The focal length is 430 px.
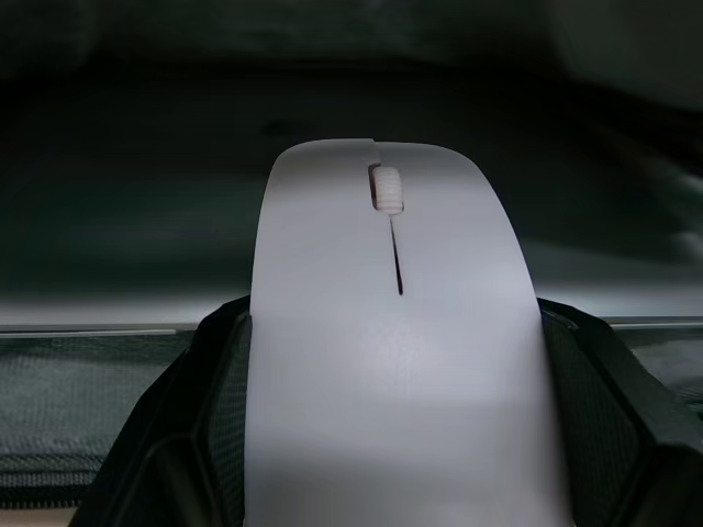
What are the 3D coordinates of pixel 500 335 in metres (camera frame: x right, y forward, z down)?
(0.027, 0.080, 0.013)

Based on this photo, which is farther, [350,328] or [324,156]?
[324,156]

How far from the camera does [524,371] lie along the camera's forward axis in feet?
0.250

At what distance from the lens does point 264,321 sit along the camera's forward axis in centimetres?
8.2

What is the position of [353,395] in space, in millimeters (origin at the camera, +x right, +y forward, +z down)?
(0, 76, 23)

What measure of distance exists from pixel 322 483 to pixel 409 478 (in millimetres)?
14

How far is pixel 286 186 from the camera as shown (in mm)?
103

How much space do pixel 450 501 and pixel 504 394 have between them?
0.065ft

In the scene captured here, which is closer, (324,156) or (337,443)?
(337,443)

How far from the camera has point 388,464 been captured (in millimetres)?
72

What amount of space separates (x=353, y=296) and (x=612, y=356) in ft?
0.147

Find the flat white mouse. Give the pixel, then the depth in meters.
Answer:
[391,363], 0.078 meters

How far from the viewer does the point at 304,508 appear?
0.070 metres

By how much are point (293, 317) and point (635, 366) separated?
58 millimetres

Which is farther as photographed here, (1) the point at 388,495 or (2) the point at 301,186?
(2) the point at 301,186

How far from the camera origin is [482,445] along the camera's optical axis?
7.4 centimetres

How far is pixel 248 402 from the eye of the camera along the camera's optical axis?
76 mm

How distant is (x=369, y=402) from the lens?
0.075 meters
